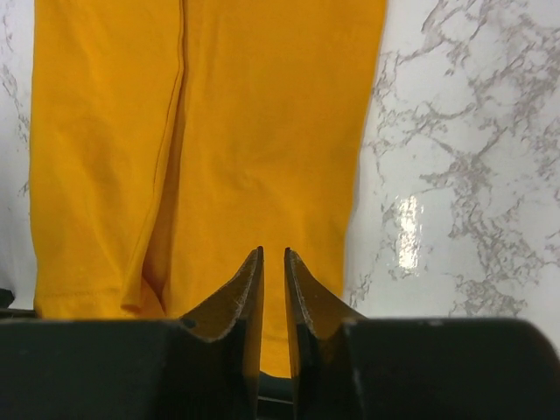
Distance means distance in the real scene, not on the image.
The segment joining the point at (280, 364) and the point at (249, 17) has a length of 20.0 cm.
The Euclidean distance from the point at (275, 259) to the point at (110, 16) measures 18.1 cm.
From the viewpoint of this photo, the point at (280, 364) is 20.1 cm away.
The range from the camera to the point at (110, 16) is 21.0 cm.
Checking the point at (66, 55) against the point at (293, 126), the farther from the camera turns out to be the point at (66, 55).
